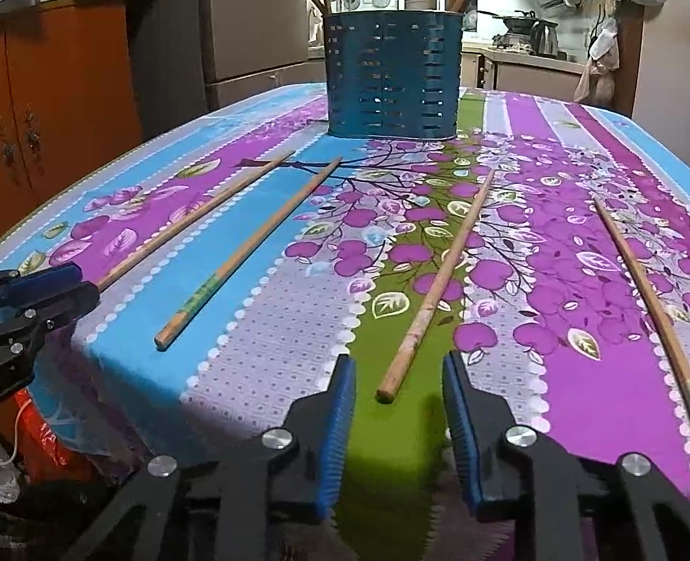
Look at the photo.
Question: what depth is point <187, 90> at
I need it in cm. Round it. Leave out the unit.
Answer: 95

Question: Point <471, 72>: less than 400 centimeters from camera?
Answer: Yes

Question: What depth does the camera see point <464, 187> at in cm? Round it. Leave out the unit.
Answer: 28

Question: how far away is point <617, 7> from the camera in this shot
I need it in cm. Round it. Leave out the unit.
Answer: 93

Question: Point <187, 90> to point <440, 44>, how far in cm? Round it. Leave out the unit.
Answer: 90

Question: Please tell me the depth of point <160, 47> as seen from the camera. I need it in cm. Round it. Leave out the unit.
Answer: 89

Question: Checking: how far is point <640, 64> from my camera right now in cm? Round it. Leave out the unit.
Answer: 98

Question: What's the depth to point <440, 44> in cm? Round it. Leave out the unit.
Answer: 32

